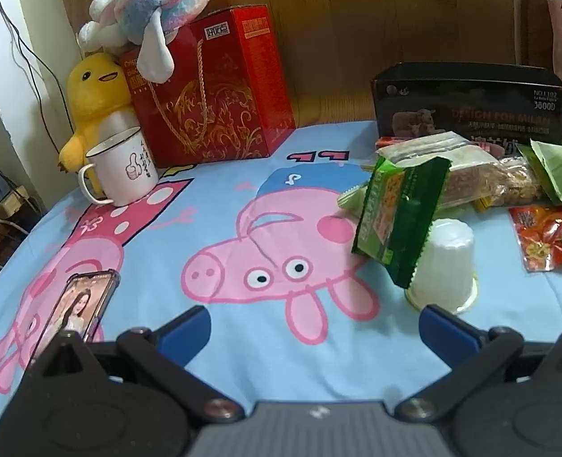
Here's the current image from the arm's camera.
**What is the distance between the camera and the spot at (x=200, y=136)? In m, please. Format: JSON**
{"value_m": 0.440}

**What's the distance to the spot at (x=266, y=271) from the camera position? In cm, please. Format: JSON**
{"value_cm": 24.3}

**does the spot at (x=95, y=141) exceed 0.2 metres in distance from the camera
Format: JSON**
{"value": true}

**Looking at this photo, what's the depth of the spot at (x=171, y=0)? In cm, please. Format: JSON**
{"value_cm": 31.8}

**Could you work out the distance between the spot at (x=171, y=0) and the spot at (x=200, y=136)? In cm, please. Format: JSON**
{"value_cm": 19.3}

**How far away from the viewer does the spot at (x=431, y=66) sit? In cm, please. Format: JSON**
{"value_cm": 34.8}

